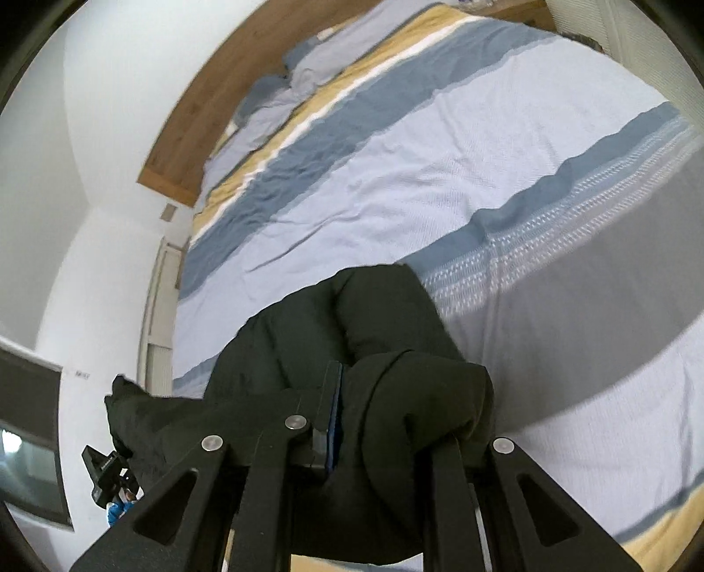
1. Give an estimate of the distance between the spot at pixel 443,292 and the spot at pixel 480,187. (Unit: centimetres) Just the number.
16.3
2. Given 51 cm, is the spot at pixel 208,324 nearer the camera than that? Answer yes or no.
no
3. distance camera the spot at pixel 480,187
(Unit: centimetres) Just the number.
33.4
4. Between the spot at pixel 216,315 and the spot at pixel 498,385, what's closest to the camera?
spot at pixel 498,385
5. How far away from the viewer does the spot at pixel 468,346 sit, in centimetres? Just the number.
29.5
